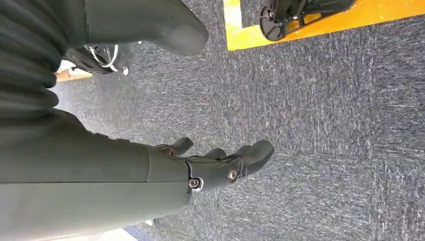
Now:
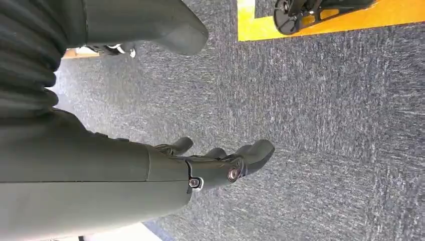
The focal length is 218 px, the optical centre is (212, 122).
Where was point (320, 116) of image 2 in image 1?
[313, 117]
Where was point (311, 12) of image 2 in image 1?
[295, 17]
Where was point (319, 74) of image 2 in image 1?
[308, 76]
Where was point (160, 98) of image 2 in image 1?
[155, 112]
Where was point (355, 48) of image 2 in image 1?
[340, 48]
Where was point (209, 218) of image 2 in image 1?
[212, 232]
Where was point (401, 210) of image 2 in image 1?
[403, 204]
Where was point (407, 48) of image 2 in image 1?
[388, 45]
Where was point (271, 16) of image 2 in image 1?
[257, 25]
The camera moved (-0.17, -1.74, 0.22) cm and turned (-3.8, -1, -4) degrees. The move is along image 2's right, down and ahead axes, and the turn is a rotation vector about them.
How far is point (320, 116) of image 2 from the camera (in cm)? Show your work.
Same point in image 1: (313, 117)
Lens distortion: small
Corrected for the turn = (313, 117) rotated by (3.8, 1, 4) degrees = (319, 110)
Disparity in y = 110 - 116 = -6 px, too small to triangulate
Depth ≈ 58.5 cm
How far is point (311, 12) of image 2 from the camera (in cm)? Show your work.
Same point in image 1: (295, 17)
Lens distortion: small
Corrected for the turn = (295, 17) rotated by (3.8, 1, 4) degrees = (310, 4)
Disparity in y = 4 - 12 = -8 px, too small to triangulate
Depth ≈ 49.8 cm
